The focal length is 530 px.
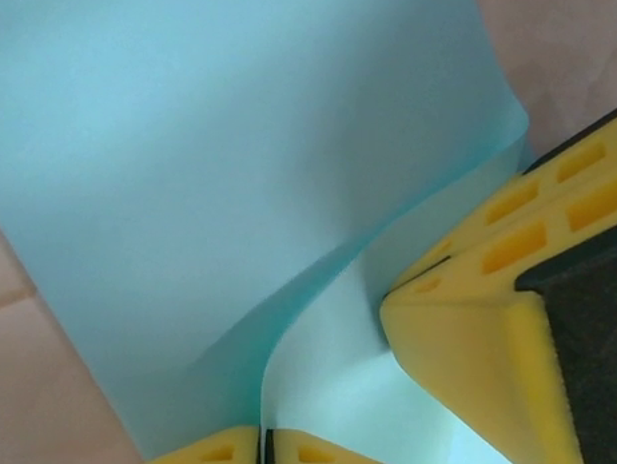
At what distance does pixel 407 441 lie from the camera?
4.17 inches

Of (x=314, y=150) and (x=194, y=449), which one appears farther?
(x=314, y=150)

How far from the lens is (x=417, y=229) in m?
0.11

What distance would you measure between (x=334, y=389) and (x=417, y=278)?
2.6 centimetres

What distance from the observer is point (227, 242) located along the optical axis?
91mm

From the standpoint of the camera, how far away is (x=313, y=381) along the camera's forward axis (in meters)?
0.10

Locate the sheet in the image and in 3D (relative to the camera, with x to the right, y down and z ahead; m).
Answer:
[206, 138], at (-0.018, -0.016, 0.090)

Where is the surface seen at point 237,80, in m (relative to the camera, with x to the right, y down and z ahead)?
(-0.012, -0.026, 0.092)

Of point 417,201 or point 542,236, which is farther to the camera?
point 417,201

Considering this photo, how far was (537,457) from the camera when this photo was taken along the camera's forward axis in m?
0.07

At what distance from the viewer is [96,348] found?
0.08 meters

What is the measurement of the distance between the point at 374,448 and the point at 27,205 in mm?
78

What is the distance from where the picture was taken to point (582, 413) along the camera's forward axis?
2.58 inches

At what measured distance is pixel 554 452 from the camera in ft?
0.23

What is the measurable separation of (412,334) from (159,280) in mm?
44

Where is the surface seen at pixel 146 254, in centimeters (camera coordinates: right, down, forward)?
(-2.7, 0.4, 8.6)

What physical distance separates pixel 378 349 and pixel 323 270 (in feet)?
0.06
